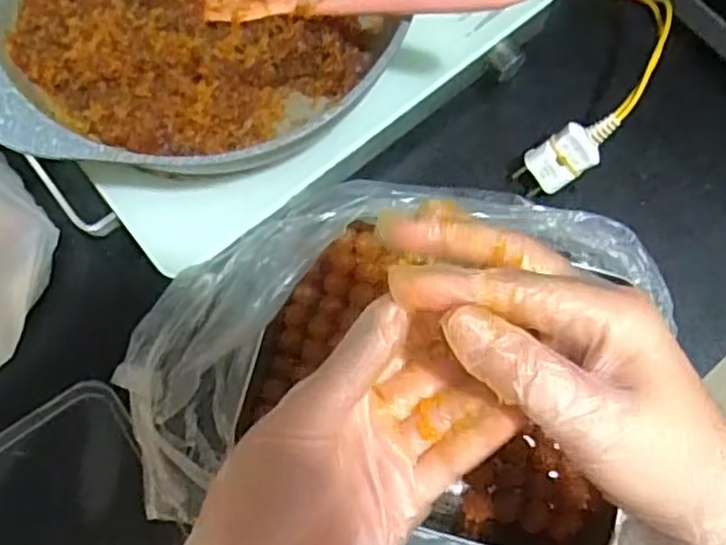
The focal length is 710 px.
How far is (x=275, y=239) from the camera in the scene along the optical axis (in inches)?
18.03

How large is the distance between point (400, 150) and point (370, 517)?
0.350 metres

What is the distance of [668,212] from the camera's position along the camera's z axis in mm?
545

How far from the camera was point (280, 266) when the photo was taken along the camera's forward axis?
0.461m

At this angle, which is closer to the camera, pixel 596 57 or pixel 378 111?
pixel 378 111

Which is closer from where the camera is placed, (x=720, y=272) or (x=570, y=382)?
(x=570, y=382)

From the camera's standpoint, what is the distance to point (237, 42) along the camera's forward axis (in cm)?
47.6

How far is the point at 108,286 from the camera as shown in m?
0.556

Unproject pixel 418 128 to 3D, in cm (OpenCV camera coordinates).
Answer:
(4.4, -11.4, 56.1)

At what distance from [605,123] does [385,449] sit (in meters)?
0.329

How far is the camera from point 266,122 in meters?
0.490

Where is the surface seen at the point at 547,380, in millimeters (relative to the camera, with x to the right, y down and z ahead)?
(61, 36, 233)

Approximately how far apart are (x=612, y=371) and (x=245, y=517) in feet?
0.449

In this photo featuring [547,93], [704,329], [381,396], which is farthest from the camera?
[547,93]

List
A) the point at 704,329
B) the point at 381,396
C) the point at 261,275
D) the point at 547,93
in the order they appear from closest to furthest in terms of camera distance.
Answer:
the point at 381,396
the point at 261,275
the point at 704,329
the point at 547,93

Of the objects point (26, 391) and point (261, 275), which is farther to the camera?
point (26, 391)

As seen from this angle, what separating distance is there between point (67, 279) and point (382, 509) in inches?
15.03

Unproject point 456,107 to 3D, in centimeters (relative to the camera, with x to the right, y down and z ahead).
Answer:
(7.4, -13.0, 55.9)

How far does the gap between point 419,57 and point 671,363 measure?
349 mm

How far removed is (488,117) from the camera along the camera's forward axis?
0.564m

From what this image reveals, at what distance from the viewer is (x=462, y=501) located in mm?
478

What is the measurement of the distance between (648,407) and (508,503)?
26.6 centimetres

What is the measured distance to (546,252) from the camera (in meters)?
0.272
